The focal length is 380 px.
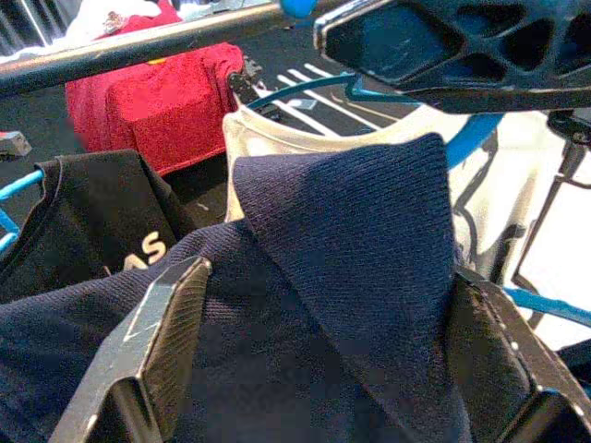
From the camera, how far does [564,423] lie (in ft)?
0.205

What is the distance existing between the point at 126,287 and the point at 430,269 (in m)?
0.084

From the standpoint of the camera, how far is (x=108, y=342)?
0.238 feet

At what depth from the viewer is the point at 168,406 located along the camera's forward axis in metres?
0.075

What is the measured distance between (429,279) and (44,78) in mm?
237

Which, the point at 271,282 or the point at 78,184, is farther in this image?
the point at 78,184

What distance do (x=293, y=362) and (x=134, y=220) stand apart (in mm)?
306

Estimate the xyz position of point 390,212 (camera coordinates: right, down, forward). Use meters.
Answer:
(0.022, -0.002, 0.086)

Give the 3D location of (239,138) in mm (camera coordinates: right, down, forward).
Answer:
(-67, -98, 459)

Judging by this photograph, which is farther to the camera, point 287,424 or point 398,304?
point 287,424

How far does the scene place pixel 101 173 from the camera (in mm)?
341

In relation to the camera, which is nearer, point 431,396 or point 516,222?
point 431,396

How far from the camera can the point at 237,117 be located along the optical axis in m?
0.450

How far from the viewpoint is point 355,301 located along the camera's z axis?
3.75 inches

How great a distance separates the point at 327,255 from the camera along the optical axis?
0.096 metres

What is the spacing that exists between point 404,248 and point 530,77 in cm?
4.3

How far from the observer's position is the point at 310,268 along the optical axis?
99mm
